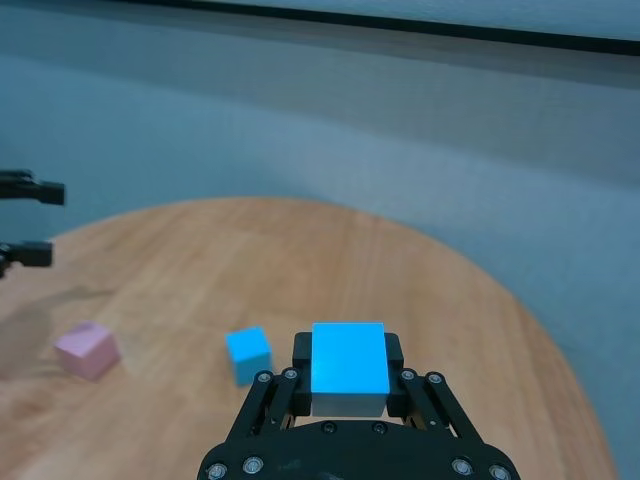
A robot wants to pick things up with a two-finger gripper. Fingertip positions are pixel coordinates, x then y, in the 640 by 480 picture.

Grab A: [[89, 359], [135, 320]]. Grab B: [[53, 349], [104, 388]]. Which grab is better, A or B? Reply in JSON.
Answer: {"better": "B", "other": "finger_hits_object"}

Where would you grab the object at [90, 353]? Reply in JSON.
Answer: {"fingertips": [[55, 384], [121, 335]]}

